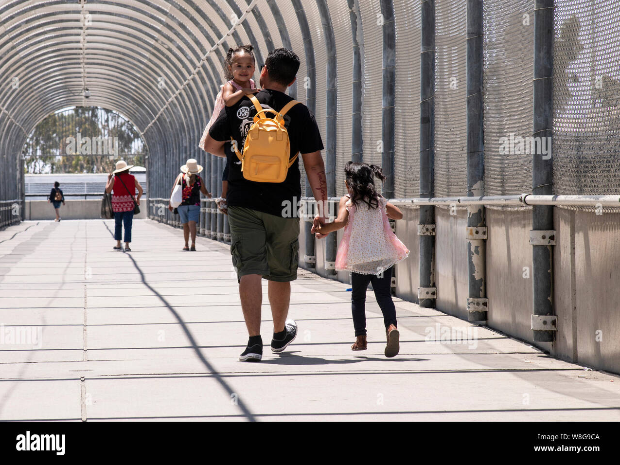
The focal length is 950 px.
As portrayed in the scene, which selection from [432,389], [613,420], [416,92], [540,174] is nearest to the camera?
[613,420]

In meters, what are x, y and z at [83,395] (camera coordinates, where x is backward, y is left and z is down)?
(-4.44, 1.05, 0.76)

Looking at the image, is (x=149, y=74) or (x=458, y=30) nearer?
(x=458, y=30)

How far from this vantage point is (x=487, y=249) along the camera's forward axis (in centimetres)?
698

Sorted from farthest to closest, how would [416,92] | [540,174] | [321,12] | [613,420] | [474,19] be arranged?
[321,12], [416,92], [474,19], [540,174], [613,420]

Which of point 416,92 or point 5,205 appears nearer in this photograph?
point 416,92

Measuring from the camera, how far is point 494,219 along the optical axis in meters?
6.85

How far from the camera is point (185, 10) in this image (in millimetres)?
17963

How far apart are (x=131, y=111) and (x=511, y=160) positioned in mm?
32751

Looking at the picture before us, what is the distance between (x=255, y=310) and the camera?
5480 millimetres

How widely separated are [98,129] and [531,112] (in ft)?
218

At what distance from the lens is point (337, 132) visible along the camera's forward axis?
11743mm

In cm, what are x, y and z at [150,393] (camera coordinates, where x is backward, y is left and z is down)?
(-449, 75, 76)

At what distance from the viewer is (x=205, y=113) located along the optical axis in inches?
883

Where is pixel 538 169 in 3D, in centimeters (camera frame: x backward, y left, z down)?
(-584, -140, -38)

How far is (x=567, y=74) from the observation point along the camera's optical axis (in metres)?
5.62

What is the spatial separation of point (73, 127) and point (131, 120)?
37700 mm

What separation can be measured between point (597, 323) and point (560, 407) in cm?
113

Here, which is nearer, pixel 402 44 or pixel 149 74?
pixel 402 44

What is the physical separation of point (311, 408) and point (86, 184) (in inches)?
1903

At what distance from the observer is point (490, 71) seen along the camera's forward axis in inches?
275

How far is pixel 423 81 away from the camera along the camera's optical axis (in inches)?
332

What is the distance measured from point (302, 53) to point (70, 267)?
436 centimetres
